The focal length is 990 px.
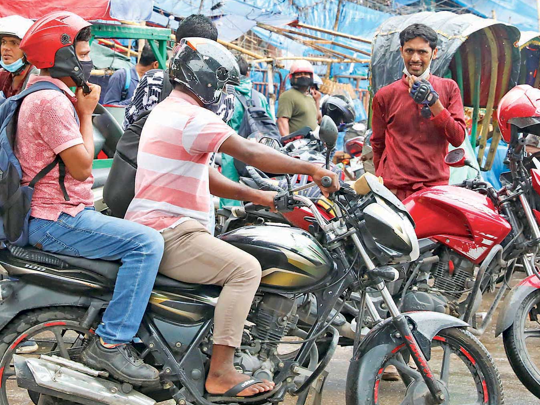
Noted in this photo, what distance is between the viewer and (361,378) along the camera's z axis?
374 cm

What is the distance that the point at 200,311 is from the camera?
3.74m

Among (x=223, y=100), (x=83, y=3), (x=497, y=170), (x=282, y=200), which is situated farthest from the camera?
(x=497, y=170)

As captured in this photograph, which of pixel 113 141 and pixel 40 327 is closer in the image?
pixel 40 327

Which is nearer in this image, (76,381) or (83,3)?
(76,381)

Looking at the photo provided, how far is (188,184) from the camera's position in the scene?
149 inches

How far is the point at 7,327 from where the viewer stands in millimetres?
3714

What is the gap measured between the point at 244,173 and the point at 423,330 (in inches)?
98.4

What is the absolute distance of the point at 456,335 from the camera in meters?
3.81

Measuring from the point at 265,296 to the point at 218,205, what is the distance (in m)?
2.64

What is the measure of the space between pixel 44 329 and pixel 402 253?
1.39 metres

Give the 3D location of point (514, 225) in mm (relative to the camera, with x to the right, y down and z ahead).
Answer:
(1247, 116, 5011)

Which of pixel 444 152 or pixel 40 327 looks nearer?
pixel 40 327

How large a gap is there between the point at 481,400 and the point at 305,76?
6272mm

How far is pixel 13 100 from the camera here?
388 cm

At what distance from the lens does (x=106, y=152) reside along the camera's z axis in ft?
19.7

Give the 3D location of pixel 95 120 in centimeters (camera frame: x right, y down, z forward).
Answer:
(-104, -49, 587)

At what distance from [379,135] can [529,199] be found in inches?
45.4

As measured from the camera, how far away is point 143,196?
12.6 ft

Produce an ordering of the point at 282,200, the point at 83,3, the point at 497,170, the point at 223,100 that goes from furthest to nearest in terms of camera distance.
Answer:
the point at 497,170, the point at 83,3, the point at 223,100, the point at 282,200

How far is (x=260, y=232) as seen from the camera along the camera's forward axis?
3871mm

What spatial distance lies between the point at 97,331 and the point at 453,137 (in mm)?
2668

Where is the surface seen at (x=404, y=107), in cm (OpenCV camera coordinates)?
(78, -55, 568)
